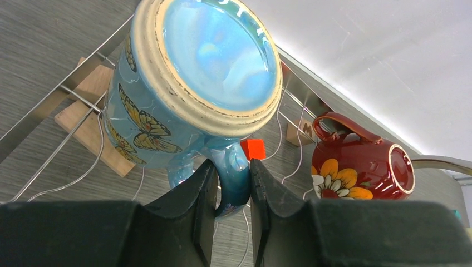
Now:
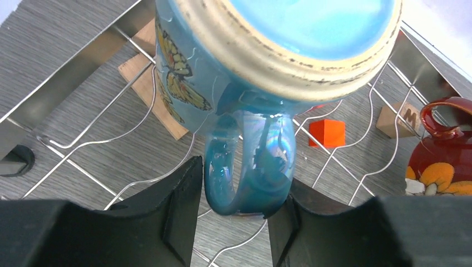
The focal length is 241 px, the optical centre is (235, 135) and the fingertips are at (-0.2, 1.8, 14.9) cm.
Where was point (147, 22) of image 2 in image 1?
[86, 76]
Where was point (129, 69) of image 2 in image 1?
[67, 117]
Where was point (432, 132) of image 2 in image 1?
[322, 138]
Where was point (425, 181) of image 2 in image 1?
[323, 174]
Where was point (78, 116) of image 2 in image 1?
[11, 170]
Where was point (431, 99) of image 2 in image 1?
[317, 114]
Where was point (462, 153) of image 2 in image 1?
[342, 150]
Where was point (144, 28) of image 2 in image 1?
[83, 81]
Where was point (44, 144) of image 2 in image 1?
out of view
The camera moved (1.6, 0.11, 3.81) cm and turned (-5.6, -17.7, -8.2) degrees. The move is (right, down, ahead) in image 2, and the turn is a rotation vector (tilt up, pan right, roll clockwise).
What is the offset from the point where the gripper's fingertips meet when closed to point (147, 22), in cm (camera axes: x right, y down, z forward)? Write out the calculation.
Same point in image 1: (86, 76)
Lens distortion: small
Corrected for the turn = (86, 76) rotated by (5.6, 17.7, 8.2) degrees = (182, 45)
Shift in x = 182 - 147 = 35 px
Pixels from centre = 182 - 235 = -53 px
Depth = (focal length * move right - pixels from centre * move ahead) / shift = (241 * 1.6 - (-53) * 3.81) / 35 = (385.6 - (-201.93)) / 35 = 587.53 / 35 = 16.8 cm
Right of the camera = (x - centre x) * depth / focal length = (147 - 235) * 16.8 / 241 = -6.1 cm
Down from the camera = (y - centre y) * depth / focal length = (22 - 135) * 16.8 / 241 = -7.9 cm
From the fingertips = (right, down, depth) - fingertips = (-6.1, -7.9, 16.8) - (-0.2, 1.8, 14.9) = (-5.9, -9.7, 1.9) cm
Would the fingertips close on that exact spot? no
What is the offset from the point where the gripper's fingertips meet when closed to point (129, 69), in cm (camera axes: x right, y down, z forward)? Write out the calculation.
Same point in image 1: (67, 117)
Lens distortion: small
Corrected for the turn = (67, 117) rotated by (5.6, 17.7, 8.2) degrees = (164, 81)
Shift in x = 164 - 129 = 35 px
Pixels from centre = 164 - 235 = -71 px
Depth = (focal length * move right - pixels from centre * move ahead) / shift = (241 * 1.6 - (-71) * 3.81) / 35 = (385.6 - (-270.51)) / 35 = 656.11 / 35 = 18.7 cm
Right of the camera = (x - centre x) * depth / focal length = (129 - 235) * 18.7 / 241 = -8.2 cm
Down from the camera = (y - centre y) * depth / focal length = (69 - 135) * 18.7 / 241 = -5.1 cm
From the fingertips = (right, down, depth) - fingertips = (-8.2, -5.1, 18.7) - (-0.2, 1.8, 14.9) = (-8.0, -6.9, 3.8) cm
Would the fingertips close on that exact spot? no
